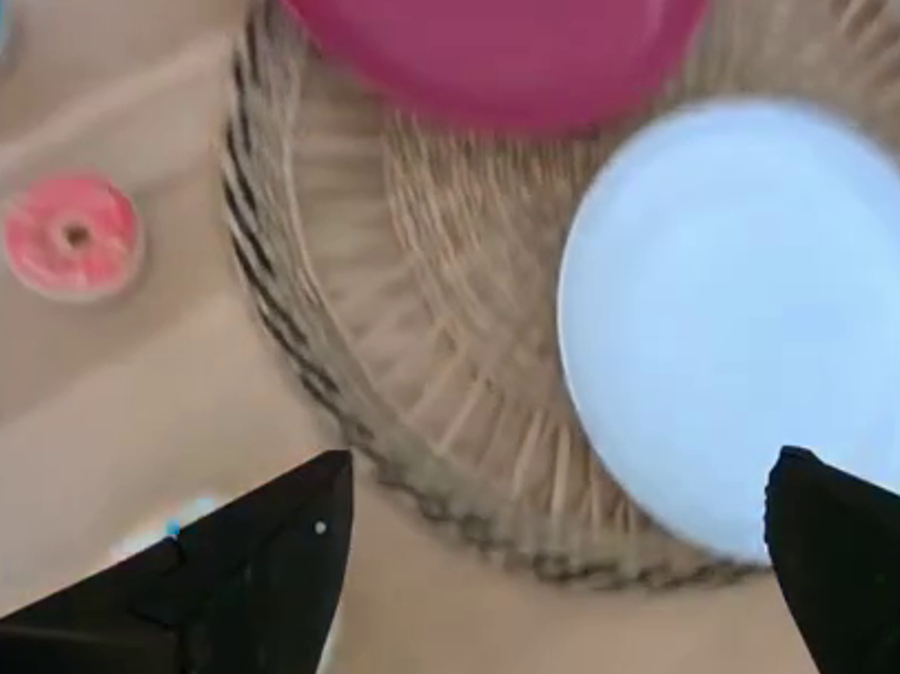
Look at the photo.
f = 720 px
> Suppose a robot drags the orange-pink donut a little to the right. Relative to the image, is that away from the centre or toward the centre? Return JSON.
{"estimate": "toward the centre"}
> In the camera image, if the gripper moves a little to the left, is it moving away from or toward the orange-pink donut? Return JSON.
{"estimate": "toward"}
